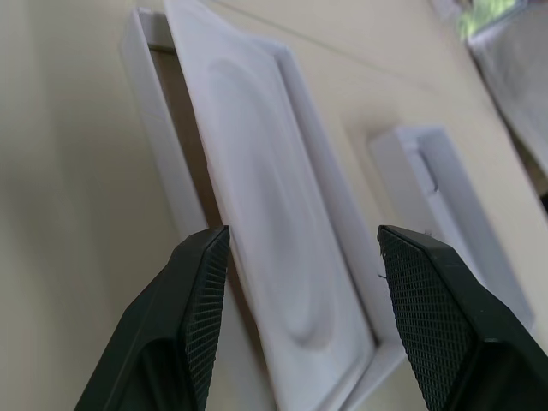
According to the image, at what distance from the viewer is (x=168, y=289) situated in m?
0.067

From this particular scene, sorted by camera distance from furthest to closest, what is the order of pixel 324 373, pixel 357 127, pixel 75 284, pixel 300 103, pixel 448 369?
pixel 357 127 > pixel 300 103 > pixel 324 373 > pixel 75 284 > pixel 448 369

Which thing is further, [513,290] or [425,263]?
[513,290]

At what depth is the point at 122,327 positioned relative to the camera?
0.198 ft

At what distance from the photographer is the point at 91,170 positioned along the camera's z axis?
0.110 meters

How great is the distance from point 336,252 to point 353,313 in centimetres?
2.9

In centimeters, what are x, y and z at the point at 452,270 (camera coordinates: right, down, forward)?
(3.7, 1.3, 7.0)

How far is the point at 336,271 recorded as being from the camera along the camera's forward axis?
0.154 m

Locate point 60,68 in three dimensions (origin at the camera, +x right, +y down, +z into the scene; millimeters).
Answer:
(-74, -49, 115)

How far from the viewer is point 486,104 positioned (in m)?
0.608

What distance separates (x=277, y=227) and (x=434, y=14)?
63.5cm

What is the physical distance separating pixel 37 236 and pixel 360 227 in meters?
0.134

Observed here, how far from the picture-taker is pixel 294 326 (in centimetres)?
11.9

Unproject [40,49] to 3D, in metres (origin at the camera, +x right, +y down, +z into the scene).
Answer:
(-0.079, -0.055, 0.113)

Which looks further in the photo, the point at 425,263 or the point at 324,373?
the point at 324,373

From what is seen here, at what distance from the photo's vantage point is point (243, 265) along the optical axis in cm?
11.3

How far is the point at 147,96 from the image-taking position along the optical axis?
4.87 inches

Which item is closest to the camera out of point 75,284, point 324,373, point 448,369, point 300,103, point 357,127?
point 448,369

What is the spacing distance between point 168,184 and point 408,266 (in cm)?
8.2

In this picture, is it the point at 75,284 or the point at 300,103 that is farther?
the point at 300,103

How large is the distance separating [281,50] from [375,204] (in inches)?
4.35

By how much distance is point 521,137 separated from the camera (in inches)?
24.58
